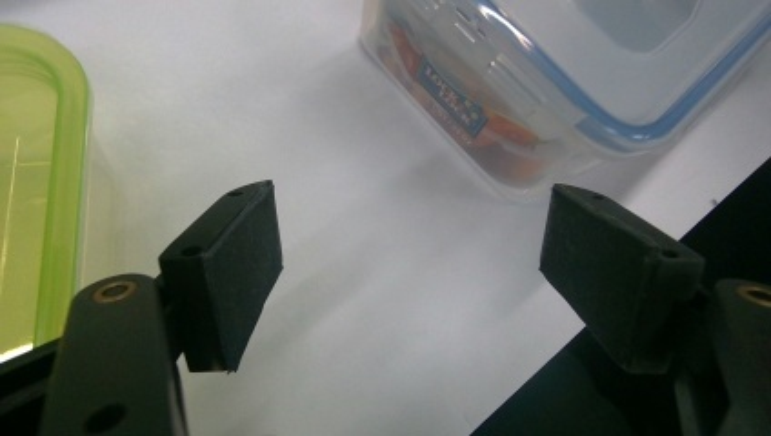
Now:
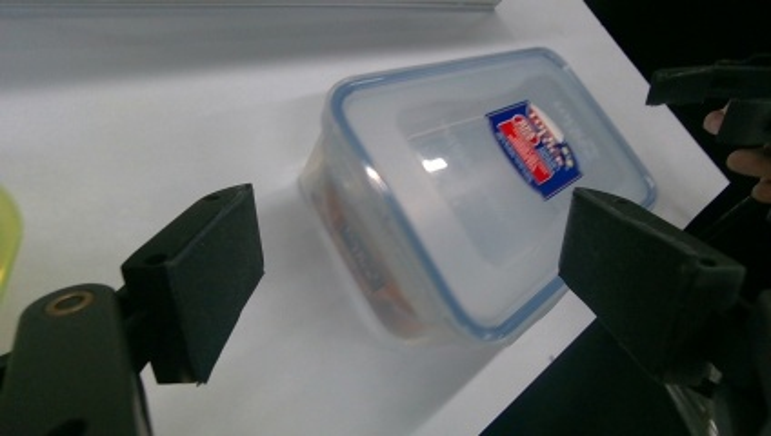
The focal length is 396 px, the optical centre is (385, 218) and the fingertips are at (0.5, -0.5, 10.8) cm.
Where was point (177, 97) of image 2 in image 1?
out of view
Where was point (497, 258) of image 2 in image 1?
[642, 44]
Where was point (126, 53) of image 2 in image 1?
out of view
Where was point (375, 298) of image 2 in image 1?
[477, 146]
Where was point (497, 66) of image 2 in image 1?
out of view
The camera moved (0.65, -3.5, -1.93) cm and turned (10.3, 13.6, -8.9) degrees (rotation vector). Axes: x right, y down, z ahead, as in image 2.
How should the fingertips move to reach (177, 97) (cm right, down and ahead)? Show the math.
Same point in image 1: out of view, so can't triangulate
Estimated depth ≈ 20.3 cm
Right of the camera ≈ -10.8 cm
Down from the camera ≈ -6.3 cm
Offset = (right, down, depth) − fingertips = (-10.8, -6.3, 20.3) − (0.5, -0.5, 10.8) = (-11.3, -5.8, 9.5) cm
Between the fingers? no
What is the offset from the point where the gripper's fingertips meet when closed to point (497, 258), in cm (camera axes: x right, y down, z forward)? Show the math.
Same point in image 1: (642, 44)
Lens distortion: small
With the camera's turn undone = (642, 44) rotated by (-10.3, -13.6, 8.9) degrees = (530, 166)
Shift in y = 166 − 258 = -92 px
Pixels from centre = 166 − 218 = -52 px
Depth = (focal length × move down − pixels from centre × move ahead) / shift = (396 × (-3.5) − (-52) × (-1.93)) / (-92) = (-1386 − 100.36) / (-92) = -1486.36 / (-92) = 16.2 cm
Right of the camera = (x − centre x) × depth / focal length = (497 − 385) × 16.2 / 396 = 4.6 cm
Down from the camera = (y − centre y) × depth / focal length = (258 − 218) × 16.2 / 396 = 1.6 cm
Offset = (right, down, depth) − fingertips = (4.6, 1.6, 16.2) − (0.5, -0.5, 10.8) = (4.1, 2.1, 5.4) cm
Between the fingers? no
